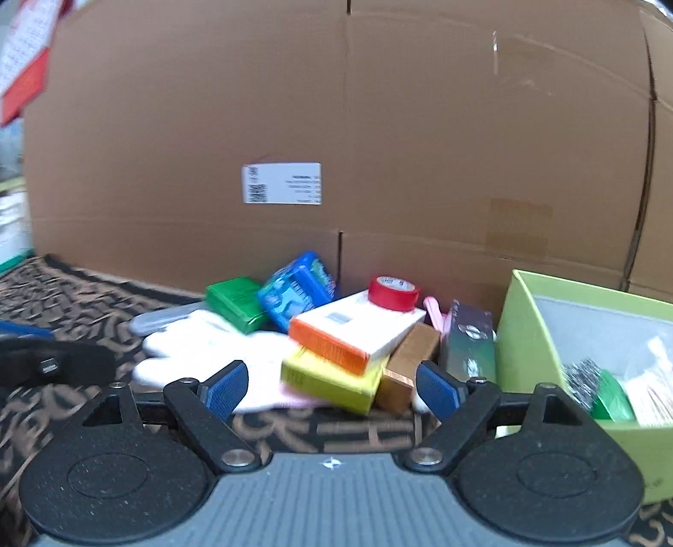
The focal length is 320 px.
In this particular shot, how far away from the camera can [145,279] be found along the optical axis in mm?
372

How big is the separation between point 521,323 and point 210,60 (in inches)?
14.53

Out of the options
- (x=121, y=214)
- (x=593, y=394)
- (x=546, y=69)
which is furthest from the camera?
(x=121, y=214)

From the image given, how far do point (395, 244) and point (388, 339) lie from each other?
4.44 inches

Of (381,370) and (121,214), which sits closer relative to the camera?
(381,370)

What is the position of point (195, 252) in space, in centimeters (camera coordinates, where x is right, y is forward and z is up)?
(-16.6, 34.1, 2.5)

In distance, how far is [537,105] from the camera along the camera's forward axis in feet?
0.72

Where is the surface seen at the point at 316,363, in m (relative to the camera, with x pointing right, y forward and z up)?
(-0.014, 0.206, -0.061)

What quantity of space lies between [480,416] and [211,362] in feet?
0.71

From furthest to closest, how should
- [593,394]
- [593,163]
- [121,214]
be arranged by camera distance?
1. [121,214]
2. [593,163]
3. [593,394]

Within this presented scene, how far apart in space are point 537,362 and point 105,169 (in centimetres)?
50.0

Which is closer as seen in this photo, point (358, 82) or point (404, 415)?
point (404, 415)

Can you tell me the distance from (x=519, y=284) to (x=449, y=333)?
6.8cm

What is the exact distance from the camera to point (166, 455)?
0.05 metres

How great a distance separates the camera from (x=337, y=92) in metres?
0.25

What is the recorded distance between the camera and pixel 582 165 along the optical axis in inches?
9.08

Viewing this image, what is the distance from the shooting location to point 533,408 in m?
0.07

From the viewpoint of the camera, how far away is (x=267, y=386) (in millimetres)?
212

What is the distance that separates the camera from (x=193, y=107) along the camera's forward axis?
275mm

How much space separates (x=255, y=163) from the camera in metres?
0.29

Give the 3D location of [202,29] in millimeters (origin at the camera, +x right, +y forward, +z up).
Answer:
(-143, 235, 262)

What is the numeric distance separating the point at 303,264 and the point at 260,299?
5.2cm

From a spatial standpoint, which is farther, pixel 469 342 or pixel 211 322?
pixel 211 322
